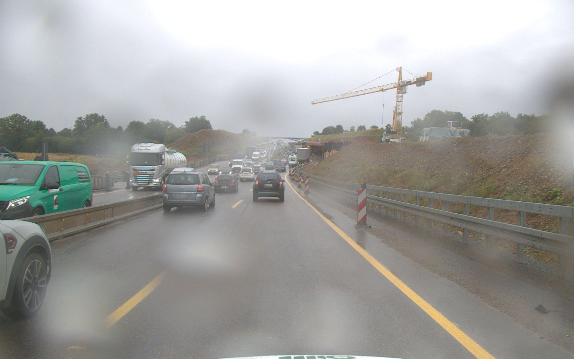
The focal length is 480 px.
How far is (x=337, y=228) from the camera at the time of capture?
1480 centimetres

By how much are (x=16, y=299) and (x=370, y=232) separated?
11.4m

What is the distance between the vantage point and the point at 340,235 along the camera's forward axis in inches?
593

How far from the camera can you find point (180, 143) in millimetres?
18761

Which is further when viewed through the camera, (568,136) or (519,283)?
(568,136)

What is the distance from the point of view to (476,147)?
110 feet

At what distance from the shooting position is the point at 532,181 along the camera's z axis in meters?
21.4

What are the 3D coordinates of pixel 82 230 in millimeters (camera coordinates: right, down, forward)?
(-5382, 1329, 12419)

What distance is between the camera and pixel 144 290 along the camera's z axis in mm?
6382

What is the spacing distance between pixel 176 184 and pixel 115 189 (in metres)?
22.8

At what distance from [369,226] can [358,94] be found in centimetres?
390

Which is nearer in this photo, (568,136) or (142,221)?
(142,221)

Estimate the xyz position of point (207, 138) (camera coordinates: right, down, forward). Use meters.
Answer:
(-3.29, -1.39, 18.75)

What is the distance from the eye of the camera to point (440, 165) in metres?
34.9

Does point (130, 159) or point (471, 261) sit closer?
point (471, 261)

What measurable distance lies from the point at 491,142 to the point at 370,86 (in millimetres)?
20130

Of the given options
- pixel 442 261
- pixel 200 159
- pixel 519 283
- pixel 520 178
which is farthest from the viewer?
pixel 520 178

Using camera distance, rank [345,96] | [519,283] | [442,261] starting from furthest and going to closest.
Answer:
[345,96] > [442,261] > [519,283]

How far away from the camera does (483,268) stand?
8.41m

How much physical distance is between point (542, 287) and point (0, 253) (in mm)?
6884

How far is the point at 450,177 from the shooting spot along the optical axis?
29.8 m

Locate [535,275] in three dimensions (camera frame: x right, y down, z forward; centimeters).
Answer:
(406, 157, 804)

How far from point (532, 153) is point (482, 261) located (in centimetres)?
1823
